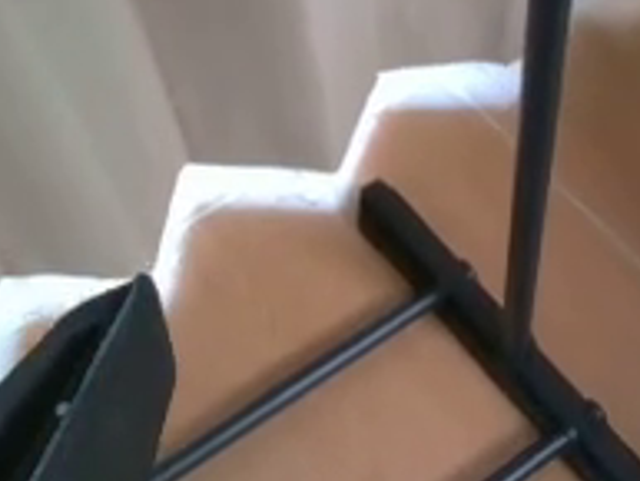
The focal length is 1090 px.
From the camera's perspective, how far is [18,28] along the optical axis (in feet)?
2.28

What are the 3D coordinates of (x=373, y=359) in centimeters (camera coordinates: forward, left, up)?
(90.8, -4.5, -10.0)

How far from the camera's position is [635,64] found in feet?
3.48

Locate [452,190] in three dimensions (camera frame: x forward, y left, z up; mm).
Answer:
(995, -122, 45)

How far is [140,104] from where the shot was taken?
871mm

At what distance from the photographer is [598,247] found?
3.104ft

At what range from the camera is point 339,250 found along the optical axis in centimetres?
97.2

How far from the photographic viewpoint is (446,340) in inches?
35.82

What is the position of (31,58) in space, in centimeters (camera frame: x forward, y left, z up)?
(71.8, 17.3, 11.0)

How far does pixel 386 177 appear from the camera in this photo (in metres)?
1.01

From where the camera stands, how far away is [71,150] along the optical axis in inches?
31.13

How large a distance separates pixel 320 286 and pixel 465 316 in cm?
13.5

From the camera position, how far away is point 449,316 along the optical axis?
2.991 feet

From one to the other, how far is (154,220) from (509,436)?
0.34 metres

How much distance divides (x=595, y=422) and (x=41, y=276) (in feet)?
1.53
